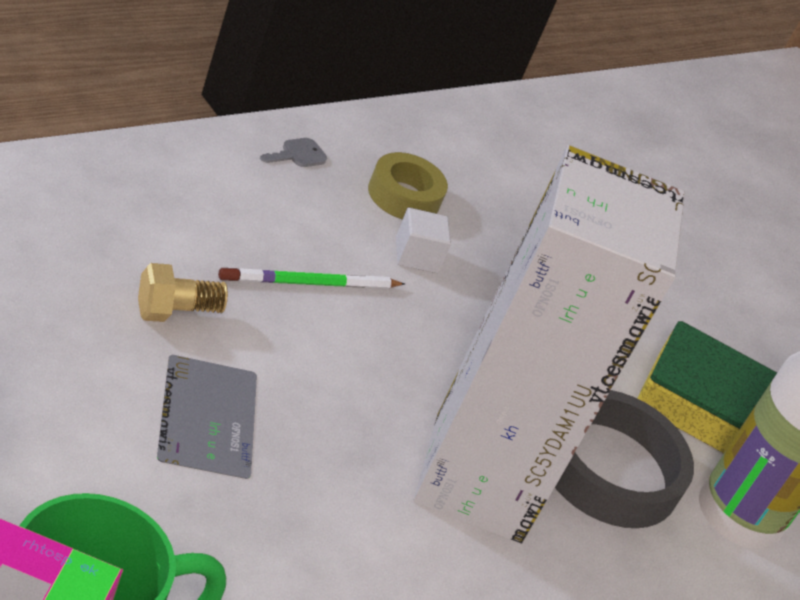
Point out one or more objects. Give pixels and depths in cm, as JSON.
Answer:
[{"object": "box", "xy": [552, 342], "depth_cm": 84.7}, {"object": "pencil", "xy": [307, 278], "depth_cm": 104.5}]

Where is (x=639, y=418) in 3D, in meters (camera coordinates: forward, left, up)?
(1.031, -0.152, -0.075)

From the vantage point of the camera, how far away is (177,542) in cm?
86.2

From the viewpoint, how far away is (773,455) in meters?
0.96

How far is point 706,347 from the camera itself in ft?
3.56

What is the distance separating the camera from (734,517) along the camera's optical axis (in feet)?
3.25

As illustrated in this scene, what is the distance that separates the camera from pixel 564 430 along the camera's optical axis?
88.2 centimetres

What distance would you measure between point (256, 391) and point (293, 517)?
9.5 cm

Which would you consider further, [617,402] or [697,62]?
[697,62]

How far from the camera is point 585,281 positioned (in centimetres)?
82.0

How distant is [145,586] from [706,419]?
431 millimetres

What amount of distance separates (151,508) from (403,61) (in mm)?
2066

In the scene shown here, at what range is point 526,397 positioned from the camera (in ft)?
2.87

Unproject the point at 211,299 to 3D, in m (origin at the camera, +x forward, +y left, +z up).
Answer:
(0.981, 0.114, 0.000)

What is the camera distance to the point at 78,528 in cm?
75.8

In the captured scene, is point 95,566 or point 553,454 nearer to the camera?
point 95,566

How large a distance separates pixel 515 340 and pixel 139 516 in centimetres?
22.3

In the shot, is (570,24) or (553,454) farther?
(570,24)
